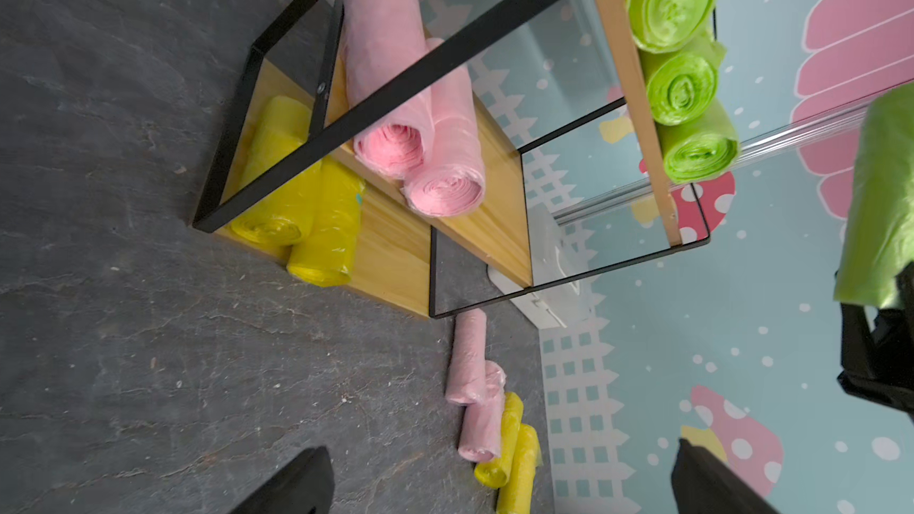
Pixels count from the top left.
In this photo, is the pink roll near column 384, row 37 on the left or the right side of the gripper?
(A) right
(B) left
B
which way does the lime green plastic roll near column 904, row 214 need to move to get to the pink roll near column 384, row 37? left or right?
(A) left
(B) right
A
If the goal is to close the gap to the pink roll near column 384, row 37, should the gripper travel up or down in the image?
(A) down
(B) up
B
